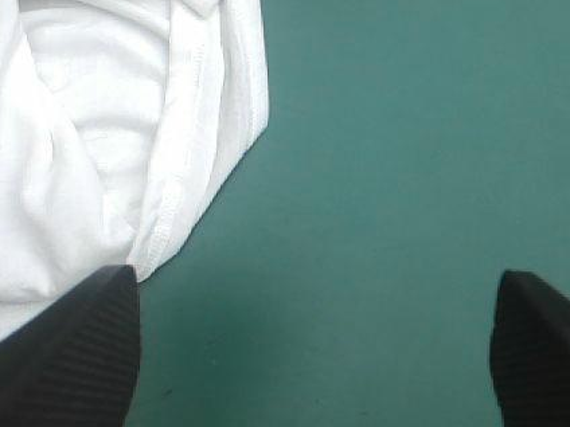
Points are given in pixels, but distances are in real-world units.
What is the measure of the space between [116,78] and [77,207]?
7.3cm

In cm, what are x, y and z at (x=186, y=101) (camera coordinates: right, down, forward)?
(-5.4, -6.2, 36.4)

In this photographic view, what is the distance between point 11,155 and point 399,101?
8.44 inches

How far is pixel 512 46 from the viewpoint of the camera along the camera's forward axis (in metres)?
0.397

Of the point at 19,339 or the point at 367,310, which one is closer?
the point at 19,339

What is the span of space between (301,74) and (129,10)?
4.04 inches

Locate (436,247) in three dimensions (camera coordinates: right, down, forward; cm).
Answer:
(8.5, 1.9, 37.5)

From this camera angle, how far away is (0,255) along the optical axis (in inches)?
13.50

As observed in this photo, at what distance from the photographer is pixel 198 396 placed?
0.353 meters

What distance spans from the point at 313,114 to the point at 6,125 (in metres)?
0.164

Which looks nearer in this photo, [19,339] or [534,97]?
[19,339]

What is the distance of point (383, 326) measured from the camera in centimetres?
36.7

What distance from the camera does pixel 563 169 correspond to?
39.0cm

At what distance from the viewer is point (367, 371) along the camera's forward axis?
1.192 ft

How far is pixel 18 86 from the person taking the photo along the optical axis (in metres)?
0.355

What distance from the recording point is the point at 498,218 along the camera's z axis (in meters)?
0.381

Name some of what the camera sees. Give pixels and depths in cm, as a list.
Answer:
- T-shirt [45,147]: 35.1 cm
